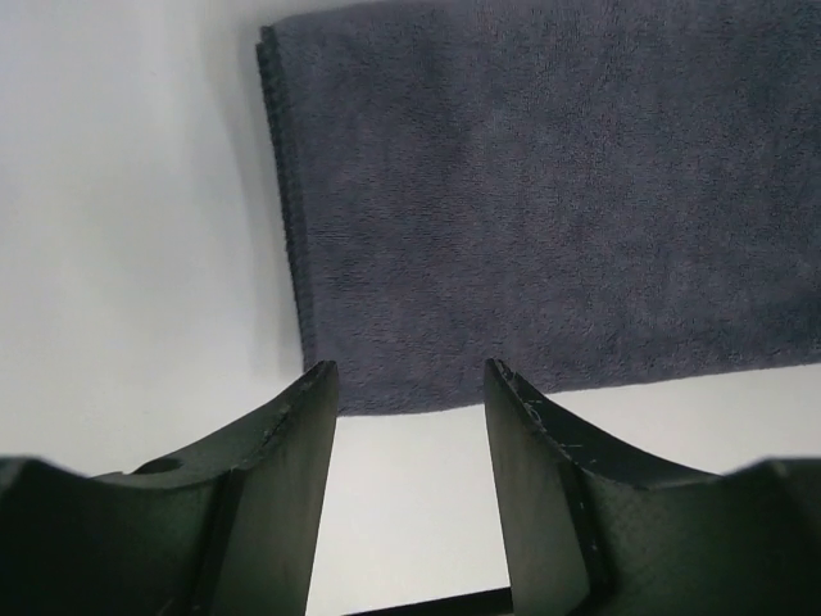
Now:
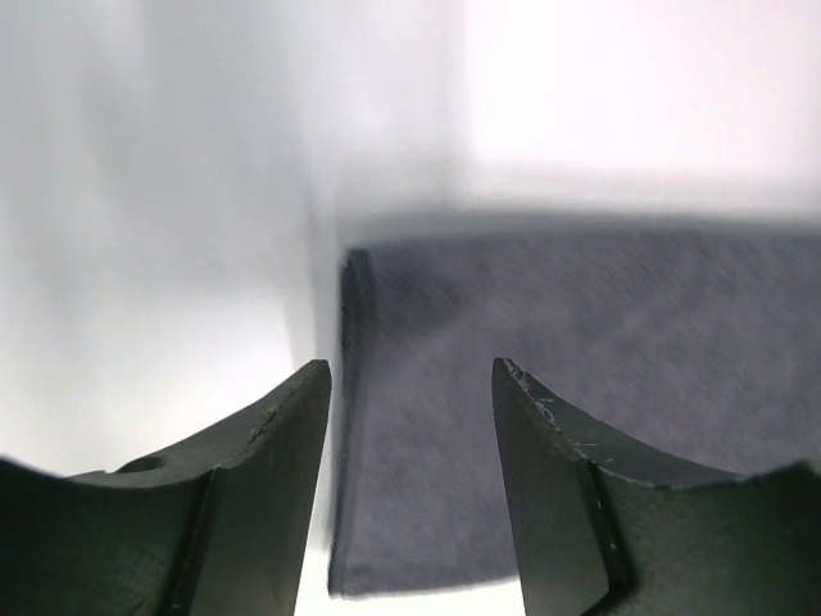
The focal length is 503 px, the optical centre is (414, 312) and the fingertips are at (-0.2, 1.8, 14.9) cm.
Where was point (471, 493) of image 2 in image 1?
[429, 298]
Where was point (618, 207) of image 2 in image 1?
out of view
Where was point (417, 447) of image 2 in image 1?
[363, 241]
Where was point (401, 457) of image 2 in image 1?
[348, 252]
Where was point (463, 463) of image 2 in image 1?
[414, 262]
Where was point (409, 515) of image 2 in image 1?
[369, 320]
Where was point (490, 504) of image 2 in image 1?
[453, 313]
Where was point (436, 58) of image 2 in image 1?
out of view
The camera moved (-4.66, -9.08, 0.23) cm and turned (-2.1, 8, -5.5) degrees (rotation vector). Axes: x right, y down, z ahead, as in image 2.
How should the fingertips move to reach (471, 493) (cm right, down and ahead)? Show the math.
Match in image 1: (429, 298)
Lens distortion: small
Corrected for the turn = (429, 298) rotated by (2.1, -8, 5.5) degrees = (361, 278)
Shift in y = 278 - 493 = -215 px
Pixels from centre = 278 - 312 = -34 px
Depth = (focal length * move down - pixels from centre * move ahead) / shift = (503 * (-9.08) - (-34) * 0.23) / (-215) = (-4567.24 - (-7.82)) / (-215) = -4559.42 / (-215) = 21.2 cm
Right of the camera = (x - centre x) * depth / focal length = (471 - 414) * 21.2 / 503 = 2.4 cm
Down from the camera = (y - centre y) * depth / focal length = (493 - 312) * 21.2 / 503 = 7.6 cm
From the fingertips = (right, down, depth) - fingertips = (2.4, 7.6, 21.2) - (-0.2, 1.8, 14.9) = (2.6, 5.8, 6.3) cm
Is that point where the fingertips would close? no
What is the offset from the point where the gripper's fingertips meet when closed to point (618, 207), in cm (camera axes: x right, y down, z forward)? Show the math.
Match in image 1: out of view, so can't triangulate
Depth ≈ 17.6 cm
Right of the camera = (x - centre x) * depth / focal length = (618 - 414) * 17.6 / 503 = 7.1 cm
Down from the camera = (y - centre y) * depth / focal length = (207 - 312) * 17.6 / 503 = -3.7 cm
From the fingertips = (right, down, depth) - fingertips = (7.1, -3.7, 17.6) - (-0.2, 1.8, 14.9) = (7.3, -5.5, 2.7) cm
Is that point where the fingertips would close? no
